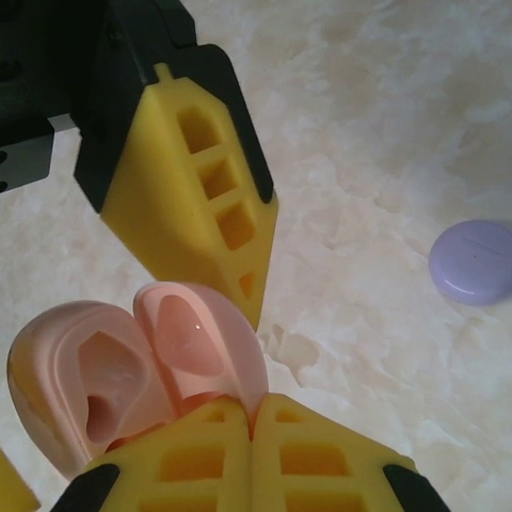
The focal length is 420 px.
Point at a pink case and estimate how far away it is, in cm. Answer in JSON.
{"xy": [99, 373], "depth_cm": 8.1}
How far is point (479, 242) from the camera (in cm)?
23.2
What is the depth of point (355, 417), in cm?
24.8
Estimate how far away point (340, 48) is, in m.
0.353
